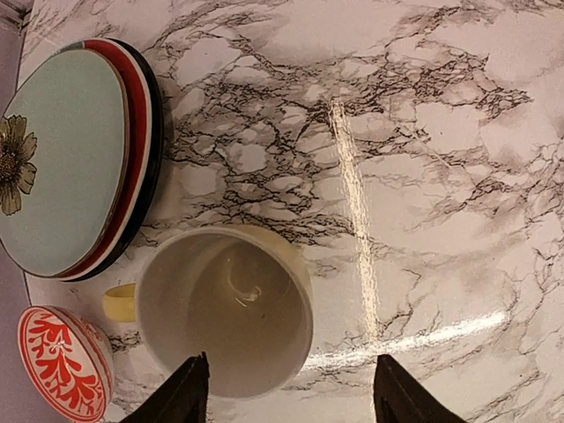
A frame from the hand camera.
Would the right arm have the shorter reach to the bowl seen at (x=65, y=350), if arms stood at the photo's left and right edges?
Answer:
no
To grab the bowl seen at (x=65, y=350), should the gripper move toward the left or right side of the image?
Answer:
left
